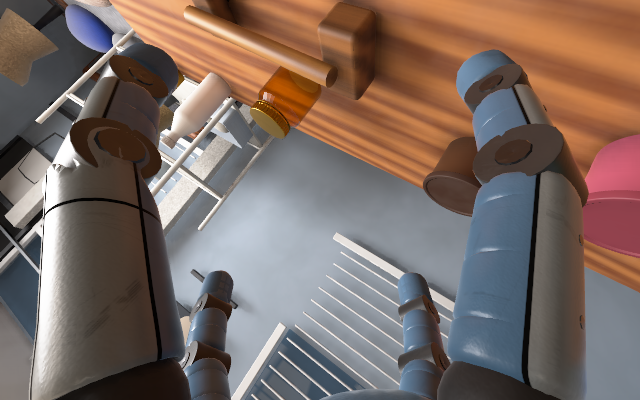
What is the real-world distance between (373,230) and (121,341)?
1838 mm

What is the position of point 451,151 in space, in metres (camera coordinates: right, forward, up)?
(0.187, 0.387, 0.069)

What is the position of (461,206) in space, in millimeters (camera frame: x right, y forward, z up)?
(210, 405, -10)

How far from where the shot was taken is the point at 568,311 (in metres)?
0.04

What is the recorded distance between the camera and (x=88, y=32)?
6.872 feet

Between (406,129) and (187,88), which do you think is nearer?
(406,129)

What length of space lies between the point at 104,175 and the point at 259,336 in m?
1.89

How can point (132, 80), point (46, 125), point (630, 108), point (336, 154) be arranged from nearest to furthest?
1. point (132, 80)
2. point (630, 108)
3. point (336, 154)
4. point (46, 125)

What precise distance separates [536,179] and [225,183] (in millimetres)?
2251

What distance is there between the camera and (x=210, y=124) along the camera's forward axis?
1196mm

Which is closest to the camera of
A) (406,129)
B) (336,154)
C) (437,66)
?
(437,66)

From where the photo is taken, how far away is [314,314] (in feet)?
5.56

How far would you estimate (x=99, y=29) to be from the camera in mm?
2077

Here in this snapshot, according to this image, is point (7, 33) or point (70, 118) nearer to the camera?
point (7, 33)

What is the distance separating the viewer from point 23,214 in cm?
217.3

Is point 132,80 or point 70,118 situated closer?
point 132,80

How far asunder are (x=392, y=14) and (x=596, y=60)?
7.37 inches

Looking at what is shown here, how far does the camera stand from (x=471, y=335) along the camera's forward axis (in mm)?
44

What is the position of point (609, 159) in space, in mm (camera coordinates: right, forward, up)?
(281, 264, 39)

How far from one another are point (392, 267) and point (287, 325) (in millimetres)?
743

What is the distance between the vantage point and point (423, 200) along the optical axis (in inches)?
72.65

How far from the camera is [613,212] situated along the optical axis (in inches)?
9.78
